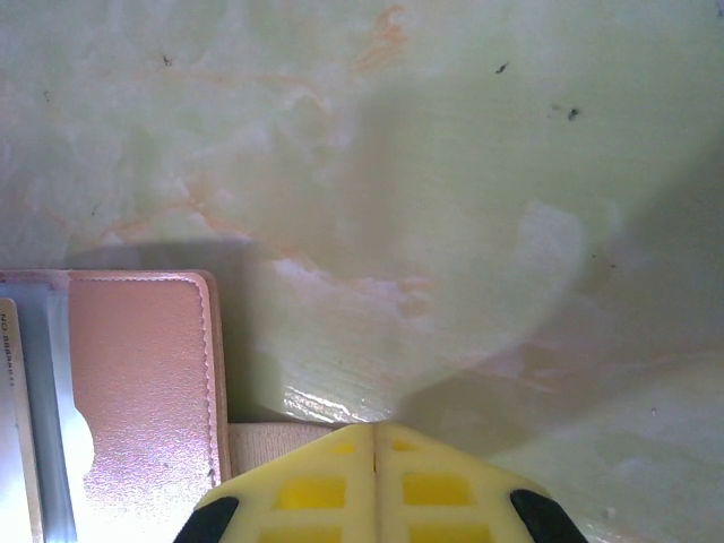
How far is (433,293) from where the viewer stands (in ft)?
0.323

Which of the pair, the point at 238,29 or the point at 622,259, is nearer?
the point at 622,259

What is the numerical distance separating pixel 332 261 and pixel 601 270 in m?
0.058

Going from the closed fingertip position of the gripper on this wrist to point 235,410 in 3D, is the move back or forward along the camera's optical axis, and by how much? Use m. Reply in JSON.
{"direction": "forward", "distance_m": 0.030}

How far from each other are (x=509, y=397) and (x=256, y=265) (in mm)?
70

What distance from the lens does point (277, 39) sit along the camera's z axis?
108 millimetres

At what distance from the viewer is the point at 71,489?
0.137 metres

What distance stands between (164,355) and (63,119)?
0.287 ft

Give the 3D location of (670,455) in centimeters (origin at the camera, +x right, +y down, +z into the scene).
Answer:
(5.8, 3.5, 8.3)

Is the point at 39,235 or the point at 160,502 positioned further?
the point at 39,235

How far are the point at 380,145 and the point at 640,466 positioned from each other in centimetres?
8.5

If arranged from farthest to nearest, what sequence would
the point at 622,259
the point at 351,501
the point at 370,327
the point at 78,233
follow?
1. the point at 78,233
2. the point at 370,327
3. the point at 622,259
4. the point at 351,501

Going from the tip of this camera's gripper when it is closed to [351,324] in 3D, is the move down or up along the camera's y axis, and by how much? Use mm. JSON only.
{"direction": "up", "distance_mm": 24}

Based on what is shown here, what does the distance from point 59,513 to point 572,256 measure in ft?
0.558

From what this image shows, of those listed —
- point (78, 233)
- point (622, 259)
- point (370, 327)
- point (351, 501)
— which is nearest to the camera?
point (351, 501)

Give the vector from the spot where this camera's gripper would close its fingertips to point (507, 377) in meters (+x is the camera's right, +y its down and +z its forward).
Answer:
(0.028, -0.014, 0.001)

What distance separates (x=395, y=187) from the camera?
0.327ft

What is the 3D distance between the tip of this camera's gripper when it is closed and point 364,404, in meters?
0.015

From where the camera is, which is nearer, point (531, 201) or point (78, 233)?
point (531, 201)

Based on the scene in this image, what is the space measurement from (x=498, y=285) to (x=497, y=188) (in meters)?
0.020

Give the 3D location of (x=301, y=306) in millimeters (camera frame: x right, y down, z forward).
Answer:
(-16, 9, 112)

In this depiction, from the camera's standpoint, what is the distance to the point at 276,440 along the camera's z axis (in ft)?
0.381

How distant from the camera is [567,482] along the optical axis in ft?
0.297

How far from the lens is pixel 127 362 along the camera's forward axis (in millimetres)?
122

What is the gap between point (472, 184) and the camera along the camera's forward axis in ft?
0.305

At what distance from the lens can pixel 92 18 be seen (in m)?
0.132

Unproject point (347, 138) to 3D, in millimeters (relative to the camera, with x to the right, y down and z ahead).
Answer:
(-4, -31, 103)
